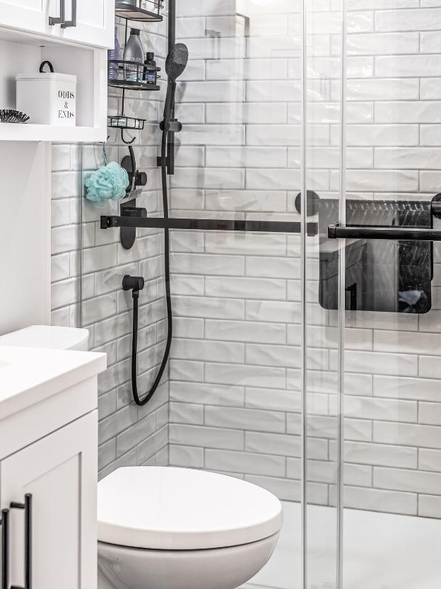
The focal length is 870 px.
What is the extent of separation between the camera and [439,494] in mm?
2477

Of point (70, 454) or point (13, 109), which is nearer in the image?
point (70, 454)

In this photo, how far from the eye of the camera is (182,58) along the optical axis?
235 cm

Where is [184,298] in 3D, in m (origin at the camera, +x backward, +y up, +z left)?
(-2.47, -0.01, 0.10)

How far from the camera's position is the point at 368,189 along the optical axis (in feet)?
7.62

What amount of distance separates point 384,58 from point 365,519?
1.30 metres

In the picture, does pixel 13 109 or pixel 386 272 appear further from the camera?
pixel 386 272

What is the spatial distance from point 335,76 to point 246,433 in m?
1.01

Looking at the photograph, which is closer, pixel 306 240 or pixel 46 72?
pixel 46 72

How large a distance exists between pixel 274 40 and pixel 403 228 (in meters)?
0.61

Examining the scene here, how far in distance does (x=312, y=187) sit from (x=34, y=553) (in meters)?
1.30

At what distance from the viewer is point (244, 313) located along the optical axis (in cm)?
243

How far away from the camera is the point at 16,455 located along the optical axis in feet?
4.38

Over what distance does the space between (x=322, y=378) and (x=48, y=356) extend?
104cm

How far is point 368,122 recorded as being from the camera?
2317 mm

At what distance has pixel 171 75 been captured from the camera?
2366mm

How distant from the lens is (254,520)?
185 cm

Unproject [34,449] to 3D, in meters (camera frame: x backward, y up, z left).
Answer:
(-1.38, -0.24, 0.29)

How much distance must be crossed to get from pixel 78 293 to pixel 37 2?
884 millimetres

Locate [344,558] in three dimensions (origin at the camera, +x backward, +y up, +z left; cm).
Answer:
(-248, -74, -35)

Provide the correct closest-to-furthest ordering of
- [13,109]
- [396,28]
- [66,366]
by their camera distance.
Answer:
[66,366] < [13,109] < [396,28]

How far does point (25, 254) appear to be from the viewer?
2.12 metres

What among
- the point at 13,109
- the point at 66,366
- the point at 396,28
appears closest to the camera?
the point at 66,366
